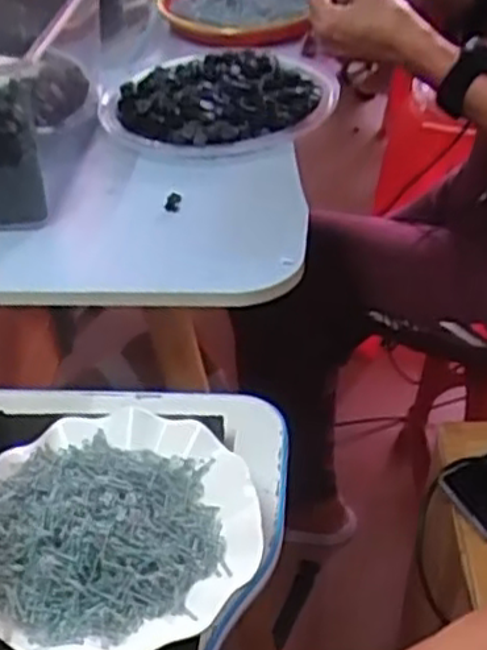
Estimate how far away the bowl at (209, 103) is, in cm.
85.2
